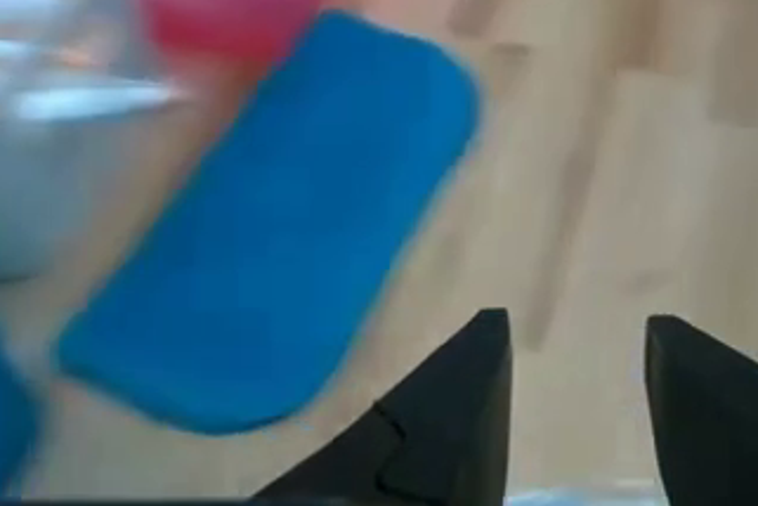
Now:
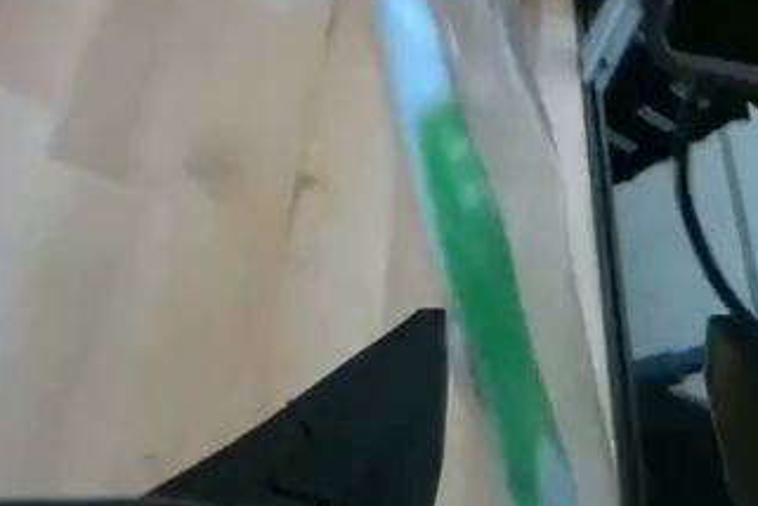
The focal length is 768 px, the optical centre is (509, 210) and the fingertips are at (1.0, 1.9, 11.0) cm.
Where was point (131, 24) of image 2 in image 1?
[747, 22]
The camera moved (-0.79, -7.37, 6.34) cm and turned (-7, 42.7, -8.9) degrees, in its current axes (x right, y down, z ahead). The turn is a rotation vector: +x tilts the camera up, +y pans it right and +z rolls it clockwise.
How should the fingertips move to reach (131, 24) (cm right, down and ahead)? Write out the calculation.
Match in image 1: (747, 22)
Lens distortion: small
With the camera's turn undone = (747, 22) rotated by (7, -42.7, 8.9) degrees = (182, -101)
Disparity in y = -101 - 24 = -125 px
Pixels from centre = -101 - 210 = -311 px
Depth = (focal length * move down - pixels from centre * move ahead) / disparity = (768 * (-7.37) - (-311) * 6.34) / (-125) = (-5660.16 - (-1971.74)) / (-125) = -3688.42 / (-125) = 29.5 cm
Right of the camera: about -14.7 cm
Down from the camera: about -7.2 cm
From the fingertips = (right, down, depth) - fingertips = (-14.7, -7.2, 29.5) - (1.0, 1.9, 11.0) = (-15.7, -9.1, 18.5) cm
Is that point where the fingertips would close? no
